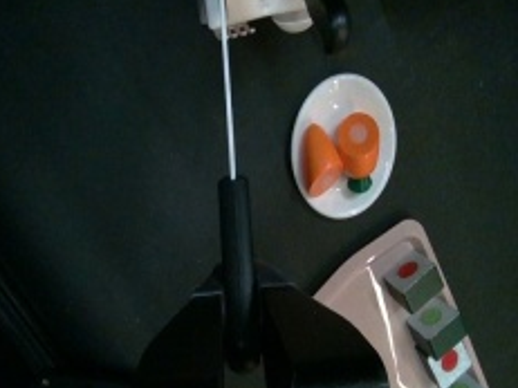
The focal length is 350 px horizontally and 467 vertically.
For a two-finger grasp, how wide is the white plate near (337,97)?
A) 0.049 meters
B) 0.364 meters
C) 0.186 meters
D) 0.095 meters
D
Range to the white plate near (337,97)?
A) 0.306 meters
B) 0.195 meters
A
